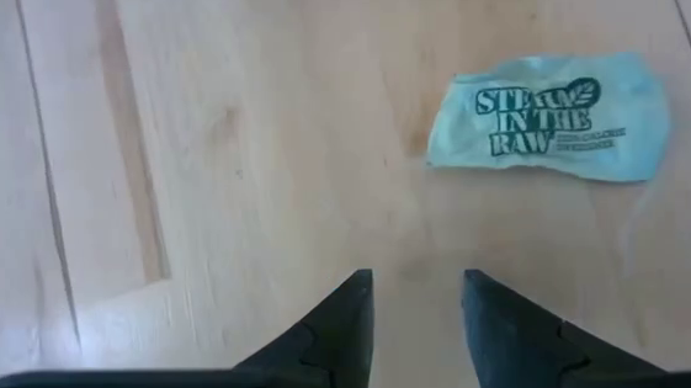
Query: What would the pale green Stevia packet measure tip to tip?
1: 1.6cm
2: 5.5cm
3: 0.9cm
4: 3.0cm
Result: 2
Query: Would you mind estimating how wide the pale green Stevia packet is?
1: 15.7cm
2: 2.9cm
3: 8.9cm
4: 5.1cm
Result: 2
Query: Quick one: depth of the pale green Stevia packet?
1: 3.7cm
2: 6.1cm
3: 2.2cm
4: 10.3cm
Result: 4
